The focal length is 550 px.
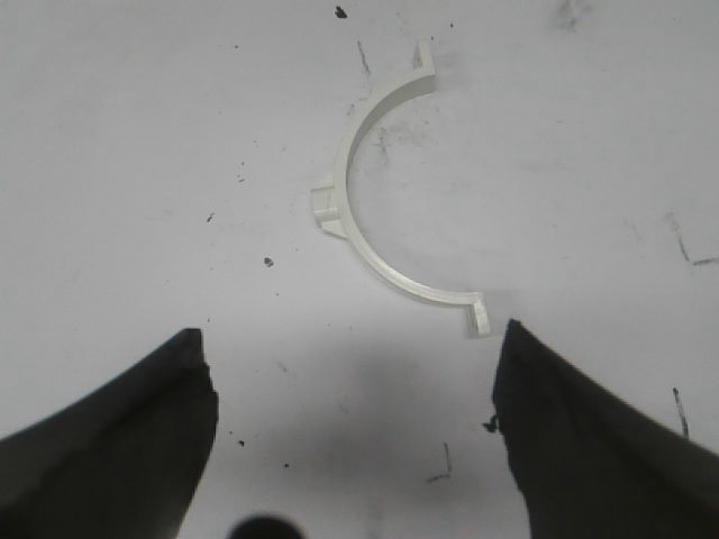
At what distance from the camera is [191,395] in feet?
0.341

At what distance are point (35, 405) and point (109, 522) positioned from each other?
0.226 m

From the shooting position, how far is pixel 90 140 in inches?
11.53

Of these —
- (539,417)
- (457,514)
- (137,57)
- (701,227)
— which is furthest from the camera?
(137,57)

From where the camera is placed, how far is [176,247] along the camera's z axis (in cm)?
28.1

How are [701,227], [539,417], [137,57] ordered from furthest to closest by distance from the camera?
[137,57], [701,227], [539,417]

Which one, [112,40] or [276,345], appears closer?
[276,345]

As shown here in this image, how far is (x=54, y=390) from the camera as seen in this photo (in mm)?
266

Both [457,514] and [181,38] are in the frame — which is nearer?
[457,514]

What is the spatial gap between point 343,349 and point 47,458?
0.675 feet

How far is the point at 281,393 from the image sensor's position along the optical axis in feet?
0.871

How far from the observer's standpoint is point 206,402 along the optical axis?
0.111m

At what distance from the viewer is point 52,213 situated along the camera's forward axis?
0.934 feet

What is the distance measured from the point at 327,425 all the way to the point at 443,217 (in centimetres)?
11.8

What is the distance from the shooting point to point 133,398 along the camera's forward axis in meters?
0.086

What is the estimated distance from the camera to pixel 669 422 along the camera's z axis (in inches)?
10.35

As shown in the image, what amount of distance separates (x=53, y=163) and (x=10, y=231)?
4.1 cm

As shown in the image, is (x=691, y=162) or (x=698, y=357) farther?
(x=691, y=162)

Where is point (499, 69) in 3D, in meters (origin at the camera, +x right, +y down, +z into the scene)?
(0.076, -0.095, 0.301)

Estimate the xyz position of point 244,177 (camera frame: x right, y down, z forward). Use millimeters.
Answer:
(-61, -35, 289)

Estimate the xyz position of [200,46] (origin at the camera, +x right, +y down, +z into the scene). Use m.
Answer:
(-0.088, -0.109, 0.305)

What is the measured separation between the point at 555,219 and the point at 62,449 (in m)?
0.257

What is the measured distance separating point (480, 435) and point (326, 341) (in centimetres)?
8.5
